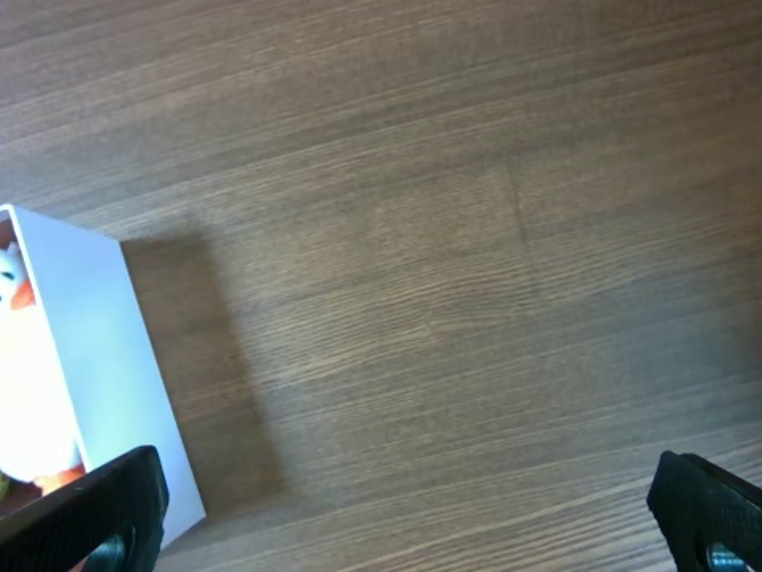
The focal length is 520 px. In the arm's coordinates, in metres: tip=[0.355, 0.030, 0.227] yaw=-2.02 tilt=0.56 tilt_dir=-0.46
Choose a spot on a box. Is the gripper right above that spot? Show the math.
Box: at (73, 259)
Going straight down, the gripper lands at: (421, 389)
Gap right in the picture ≈ -0.196 m
Gap up in the picture ≈ 0.072 m
Picture right, in the arm's axes = (cos(yaw), sin(yaw)) = (cos(-2.02), sin(-2.02)) = (-0.434, -0.901)
Picture up, in the arm's axes = (-sin(yaw), cos(yaw)) = (0.901, -0.434)
Move = gap right * picture right + gap up * picture up = -0.196 * (-0.434, -0.901) + 0.072 * (0.901, -0.434) = (0.150, 0.145) m
New position = tip + move = (0.355, 0.030) + (0.150, 0.145) = (0.505, 0.175) m
Distance to move = sqrt(0.150^2 + 0.145^2) = 0.209 m
Lined up (within 0.02 m)? 0.209 >= 0.02, so no
